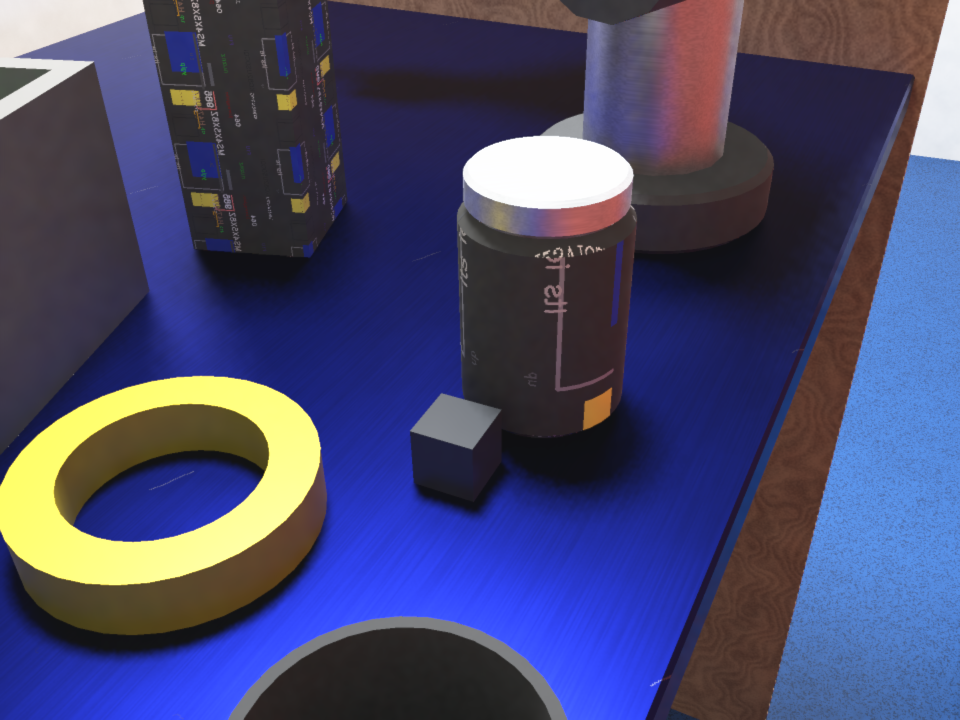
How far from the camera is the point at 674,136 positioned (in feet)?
1.696

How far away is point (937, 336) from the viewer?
205.7cm

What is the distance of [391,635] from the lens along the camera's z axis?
8.10 inches

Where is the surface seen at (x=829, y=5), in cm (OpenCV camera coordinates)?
(27.9, -28.3, 76.9)

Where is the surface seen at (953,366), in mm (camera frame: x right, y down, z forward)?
(968, 13, 1965)

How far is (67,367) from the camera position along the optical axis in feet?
1.431

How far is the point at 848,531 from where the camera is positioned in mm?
1585

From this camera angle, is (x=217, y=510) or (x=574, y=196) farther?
(x=217, y=510)

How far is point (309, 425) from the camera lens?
0.369m

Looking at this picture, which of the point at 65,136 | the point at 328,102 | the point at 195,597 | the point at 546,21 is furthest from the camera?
the point at 546,21

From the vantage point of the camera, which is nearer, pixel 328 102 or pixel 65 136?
pixel 65 136

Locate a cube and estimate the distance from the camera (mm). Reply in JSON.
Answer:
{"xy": [456, 446], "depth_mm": 356}

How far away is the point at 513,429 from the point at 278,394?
0.096m

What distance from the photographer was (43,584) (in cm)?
31.4

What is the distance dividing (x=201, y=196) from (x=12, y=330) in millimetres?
151

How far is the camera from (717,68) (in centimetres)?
50.4

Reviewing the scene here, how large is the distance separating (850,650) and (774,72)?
943 millimetres

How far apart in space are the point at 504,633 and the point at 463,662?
11.4 cm
